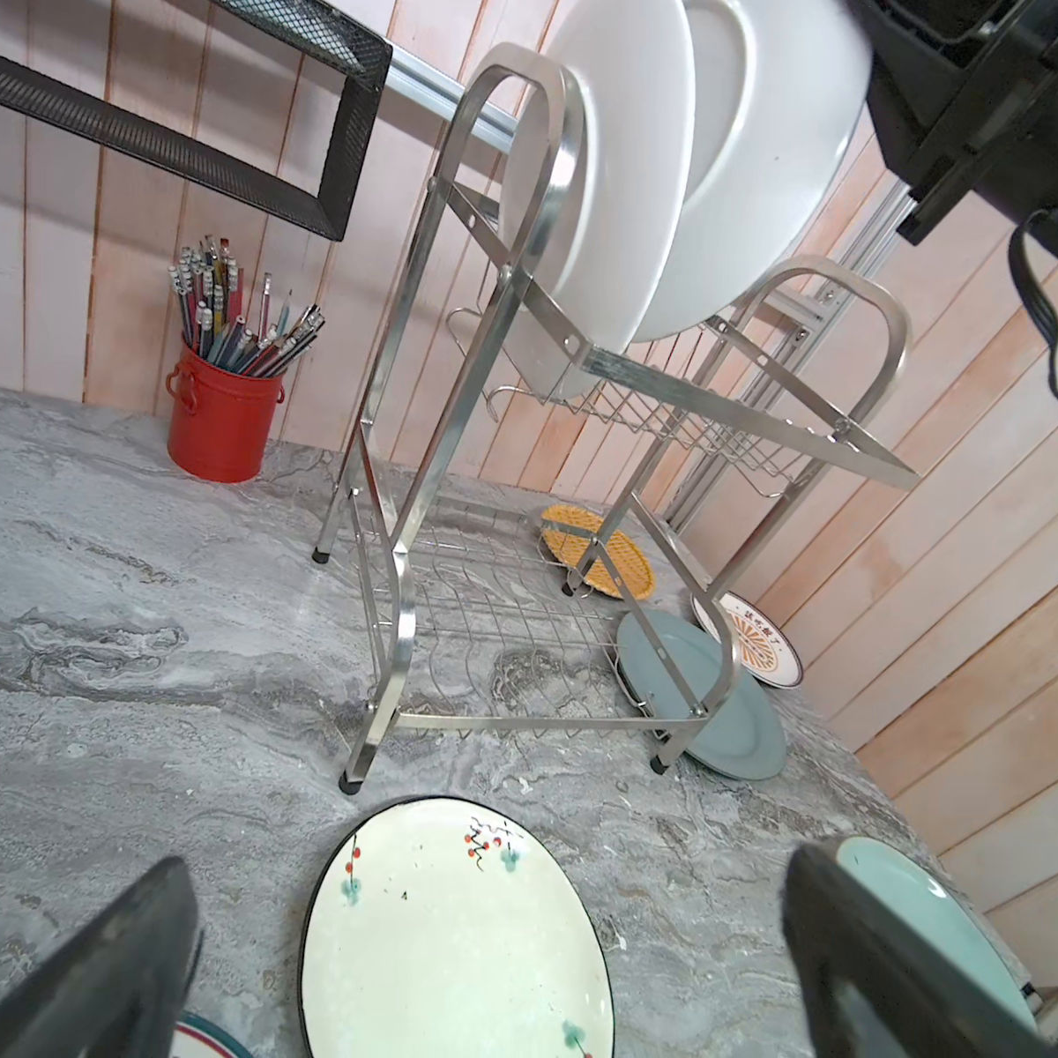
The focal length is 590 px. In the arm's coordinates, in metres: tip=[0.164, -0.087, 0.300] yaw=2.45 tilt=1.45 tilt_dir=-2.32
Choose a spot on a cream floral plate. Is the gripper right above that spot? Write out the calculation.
Cream floral plate: at (449, 957)
Going straight down, the gripper lands: below the picture
Error right in the picture ≈ 0.105 m
Error up in the picture ≈ 0.121 m
Picture right, in the arm's axes = (cos(yaw), sin(yaw)) = (cos(2.45), sin(2.45)) = (-0.770, 0.638)
Picture up, in the arm's axes = (-sin(yaw), cos(yaw)) = (-0.638, -0.770)
Move = error right × picture right + error up × picture up = 0.105 × (-0.770, 0.638) + 0.121 × (-0.638, -0.770) = (-0.158, -0.026) m
Target = tip + move = (0.164, -0.087) + (-0.158, -0.026) = (0.006, -0.113) m
Length of the move = √((-0.158)² + (-0.026)²) = 0.160 m
Lined up (within 0.02 m)? 0.160 ≥ 0.02, so no
